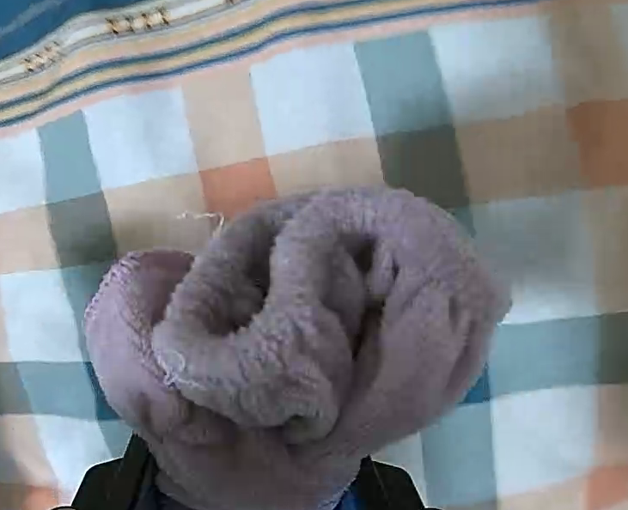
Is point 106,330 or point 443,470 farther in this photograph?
point 443,470

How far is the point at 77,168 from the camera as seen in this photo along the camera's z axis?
212 millimetres

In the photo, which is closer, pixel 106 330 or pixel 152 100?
pixel 106 330

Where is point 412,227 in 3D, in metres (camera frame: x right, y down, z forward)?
(0.015, -0.004, 0.079)

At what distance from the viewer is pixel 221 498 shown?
79 mm

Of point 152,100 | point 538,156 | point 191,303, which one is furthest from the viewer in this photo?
point 152,100

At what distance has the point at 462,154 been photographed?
18.8 centimetres

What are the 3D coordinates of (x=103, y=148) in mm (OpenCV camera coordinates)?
(-88, -46, 210)

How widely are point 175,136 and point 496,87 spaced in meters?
0.13

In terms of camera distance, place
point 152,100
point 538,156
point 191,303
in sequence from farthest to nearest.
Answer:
point 152,100 > point 538,156 > point 191,303

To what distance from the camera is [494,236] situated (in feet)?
0.62

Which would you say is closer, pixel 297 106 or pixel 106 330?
pixel 106 330

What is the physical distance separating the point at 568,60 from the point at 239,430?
7.02 inches

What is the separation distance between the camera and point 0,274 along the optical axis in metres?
0.22

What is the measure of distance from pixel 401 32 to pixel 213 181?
0.308 ft

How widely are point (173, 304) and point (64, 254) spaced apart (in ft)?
0.55

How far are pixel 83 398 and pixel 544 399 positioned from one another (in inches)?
7.96

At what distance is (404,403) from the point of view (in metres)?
0.07

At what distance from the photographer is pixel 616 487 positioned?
190mm

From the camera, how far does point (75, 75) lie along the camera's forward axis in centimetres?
20.9

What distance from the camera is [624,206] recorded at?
176 mm

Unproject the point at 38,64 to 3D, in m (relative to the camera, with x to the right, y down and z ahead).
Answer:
(-0.125, -0.091, 0.212)

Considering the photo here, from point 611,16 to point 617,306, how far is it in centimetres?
11.1
